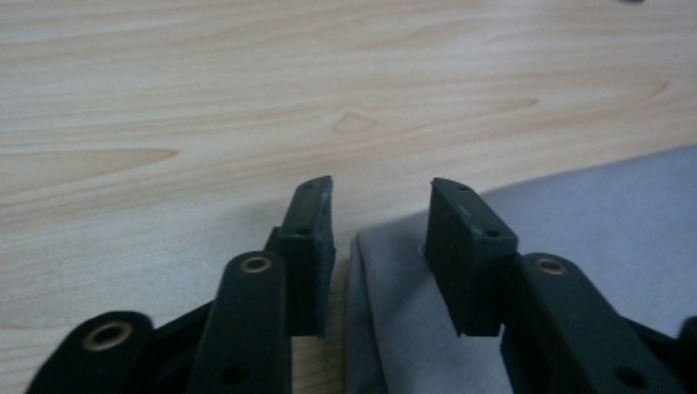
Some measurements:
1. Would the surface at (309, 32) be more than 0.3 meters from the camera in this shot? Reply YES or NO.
NO
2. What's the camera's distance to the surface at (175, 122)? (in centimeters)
approx. 14.8 centimeters
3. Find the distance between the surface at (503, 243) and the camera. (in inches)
approx. 2.8 inches
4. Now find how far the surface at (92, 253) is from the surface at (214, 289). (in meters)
approx. 0.042 meters
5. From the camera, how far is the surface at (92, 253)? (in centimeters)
approx. 11.7 centimeters
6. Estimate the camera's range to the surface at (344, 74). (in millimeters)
approx. 177 millimeters
